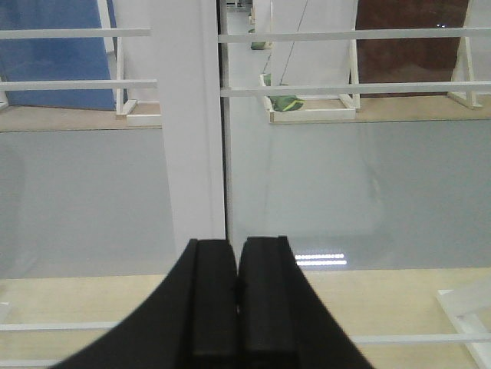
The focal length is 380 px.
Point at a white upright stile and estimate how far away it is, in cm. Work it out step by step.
Location: (192, 115)
Edges: (162, 127), (220, 124)
Size in pixels = √((220 - 162)² + (127 - 124)²) = 58 px
True size ≈ 8.0 cm
Depth = focal length × true size / size in pixels = 380 × 8.0 / 58 = 52.4 cm
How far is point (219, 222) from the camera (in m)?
0.586
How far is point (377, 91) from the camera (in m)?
0.495
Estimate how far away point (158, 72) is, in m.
0.491
